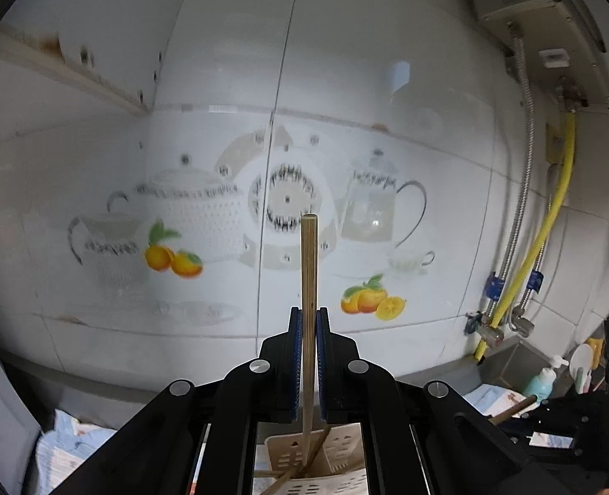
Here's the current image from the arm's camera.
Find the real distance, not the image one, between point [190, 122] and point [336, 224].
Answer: 18.6 centimetres
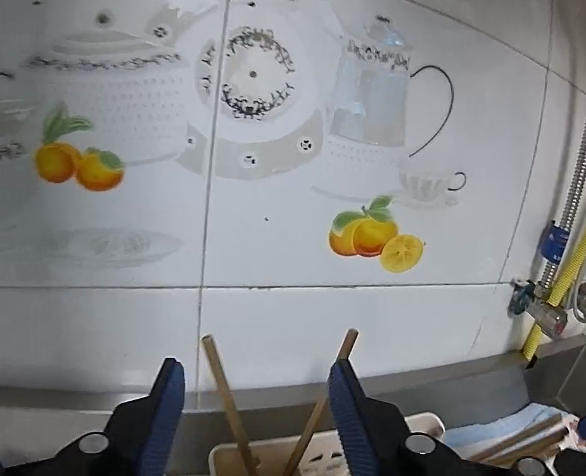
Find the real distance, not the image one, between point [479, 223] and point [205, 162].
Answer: 27.4 centimetres
